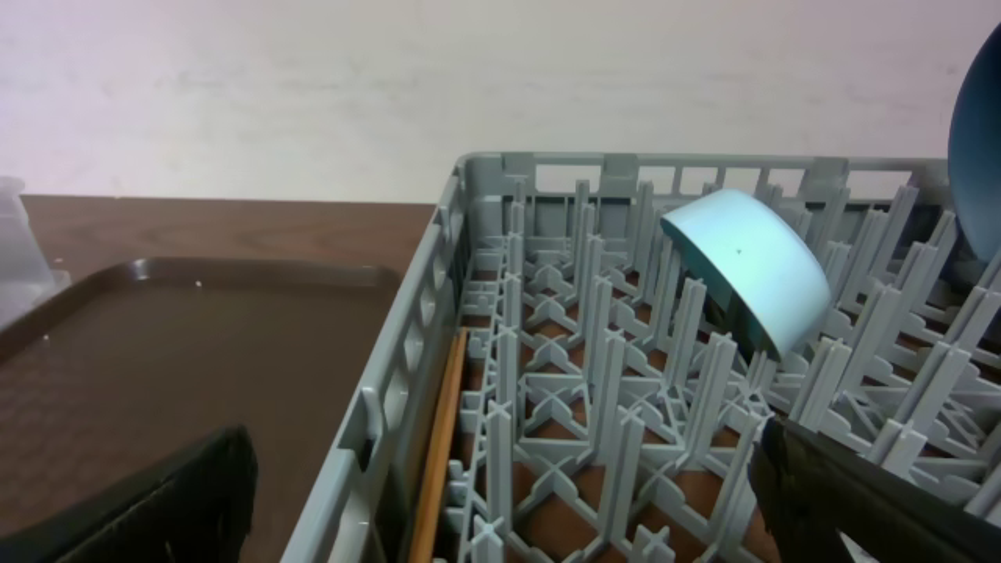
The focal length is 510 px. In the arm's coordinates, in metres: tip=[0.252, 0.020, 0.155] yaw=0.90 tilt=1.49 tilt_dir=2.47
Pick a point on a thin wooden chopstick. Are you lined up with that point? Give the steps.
Thin wooden chopstick: at (435, 430)
Where the gripper would land if lowered straight down: below the picture
Offset right in the picture ≈ -0.039 m
Offset up in the picture ≈ 0.141 m
Picture right, in the arm's axes = (cos(yaw), sin(yaw)) = (cos(0.90), sin(0.90)) = (0.622, 0.783)
Picture up, in the arm's axes = (-sin(yaw), cos(yaw)) = (-0.783, 0.622)
Move = offset right * picture right + offset up * picture up = -0.039 * (0.622, 0.783) + 0.141 * (-0.783, 0.622) = (-0.135, 0.057) m
New position = tip + move = (0.252, 0.020) + (-0.135, 0.057) = (0.117, 0.077) m
Distance to move = sqrt((-0.135)^2 + 0.057^2) = 0.147 m
Lined up (within 0.02 m)? 0.147 >= 0.02, so no
